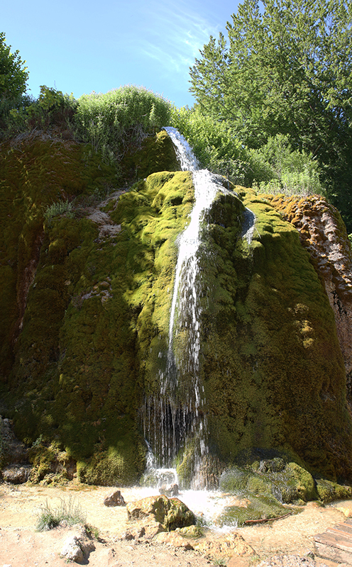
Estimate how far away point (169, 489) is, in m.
4.789
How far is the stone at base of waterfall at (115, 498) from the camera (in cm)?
446.1
